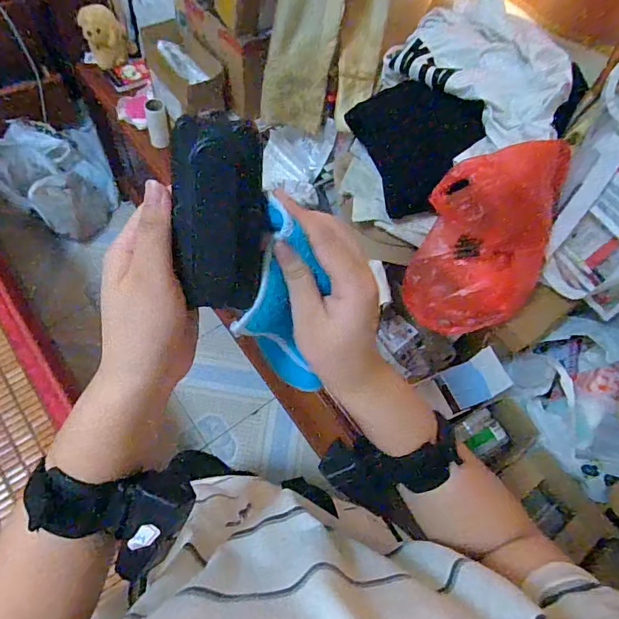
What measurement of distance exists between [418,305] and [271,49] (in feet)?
1.629

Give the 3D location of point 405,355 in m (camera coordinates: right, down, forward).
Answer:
(0.179, 0.086, 0.845)

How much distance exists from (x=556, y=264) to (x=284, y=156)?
0.549 meters

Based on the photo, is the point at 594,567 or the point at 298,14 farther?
the point at 298,14

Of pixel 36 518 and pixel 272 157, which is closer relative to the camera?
pixel 36 518

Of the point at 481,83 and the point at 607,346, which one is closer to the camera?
the point at 481,83

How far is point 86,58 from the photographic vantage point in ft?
3.855

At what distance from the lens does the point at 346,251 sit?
0.281 m

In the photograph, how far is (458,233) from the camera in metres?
0.645

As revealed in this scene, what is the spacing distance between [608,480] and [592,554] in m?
0.108

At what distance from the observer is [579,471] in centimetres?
66.3

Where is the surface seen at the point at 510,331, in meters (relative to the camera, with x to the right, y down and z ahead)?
(0.323, 0.036, 0.737)

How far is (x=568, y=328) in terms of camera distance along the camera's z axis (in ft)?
2.508

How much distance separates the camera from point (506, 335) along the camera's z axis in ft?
2.421

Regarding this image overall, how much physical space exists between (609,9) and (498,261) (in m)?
0.366

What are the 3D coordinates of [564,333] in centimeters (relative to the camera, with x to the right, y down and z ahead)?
(42.7, 4.0, 76.9)

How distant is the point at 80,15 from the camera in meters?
1.061

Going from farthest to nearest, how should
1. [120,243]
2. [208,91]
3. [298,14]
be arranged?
[208,91] → [298,14] → [120,243]

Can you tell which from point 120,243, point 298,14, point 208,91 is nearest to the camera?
point 120,243

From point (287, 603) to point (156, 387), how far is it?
14.5 centimetres

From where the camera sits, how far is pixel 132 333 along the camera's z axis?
0.247 meters

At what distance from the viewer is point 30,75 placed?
155.9cm

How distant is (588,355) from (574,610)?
2.029 ft
